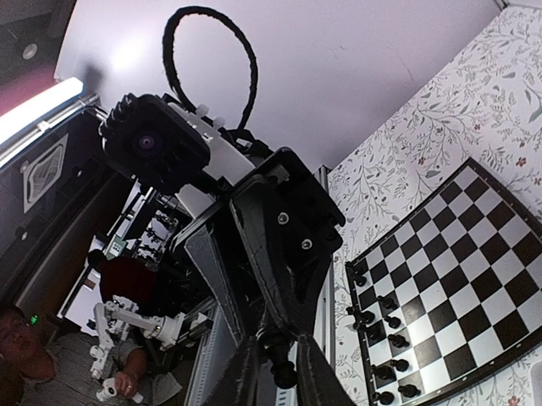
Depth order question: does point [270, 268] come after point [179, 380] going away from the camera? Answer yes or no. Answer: No
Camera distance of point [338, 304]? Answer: Roughly 470 millimetres
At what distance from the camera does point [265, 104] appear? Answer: Roughly 758 millimetres
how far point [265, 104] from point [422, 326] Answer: Roughly 653 millimetres
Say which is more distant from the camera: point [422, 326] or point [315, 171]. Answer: Point [315, 171]
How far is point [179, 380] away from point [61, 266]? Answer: Roughly 3040 millimetres
